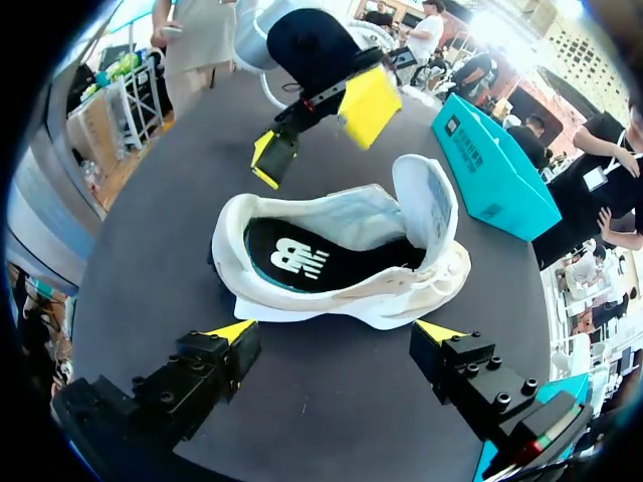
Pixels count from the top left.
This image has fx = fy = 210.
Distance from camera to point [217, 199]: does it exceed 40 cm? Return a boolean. False
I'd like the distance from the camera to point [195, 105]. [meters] About 0.328 m.
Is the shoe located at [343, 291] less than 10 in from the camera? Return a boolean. True
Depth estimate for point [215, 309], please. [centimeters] Around 18.6 cm.
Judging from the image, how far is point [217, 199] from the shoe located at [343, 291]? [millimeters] About 214 mm apart.
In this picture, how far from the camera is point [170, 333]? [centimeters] I'd estimate 15.8 cm.
